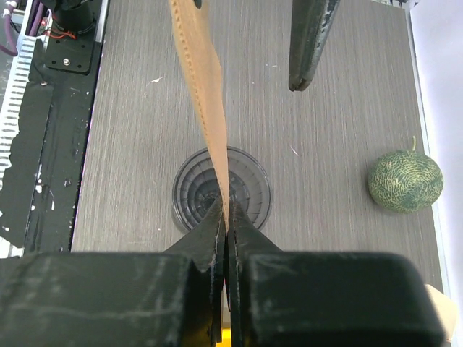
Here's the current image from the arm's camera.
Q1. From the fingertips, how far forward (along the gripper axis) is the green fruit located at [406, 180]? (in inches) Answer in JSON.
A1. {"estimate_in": 8.6}

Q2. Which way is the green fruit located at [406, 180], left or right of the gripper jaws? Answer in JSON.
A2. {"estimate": "right"}

